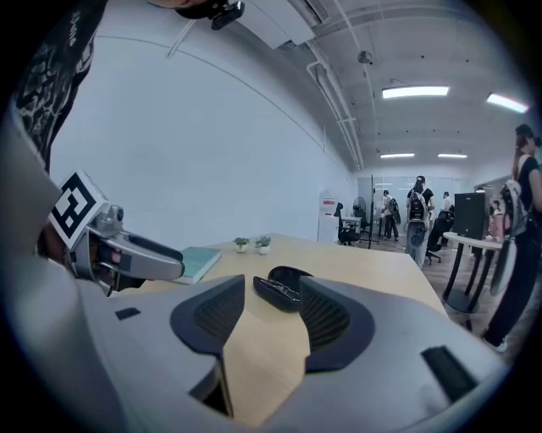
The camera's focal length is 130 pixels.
Tell me if the surface at (374, 288) is beyond 5.5 inches from the camera. Write 1 for yes and 0 for no.
Answer:
1
Need the closer of the surface at (192, 108) and the surface at (273, 161) to the camera.
Answer:
surface at (192, 108)
Distance, the surface at (273, 161) to the surface at (204, 104) (inches)? Digits only.
Answer:
31.0
What distance is there between the surface at (192, 108) and the surface at (286, 322) (inches)? Digits only.
Answer:
44.8
Out of the surface at (286, 322) and the surface at (204, 104), which is closer in?
Answer:
surface at (286, 322)
Distance of the surface at (185, 245) from the lens (inches)? Digits only.
Answer:
26.0
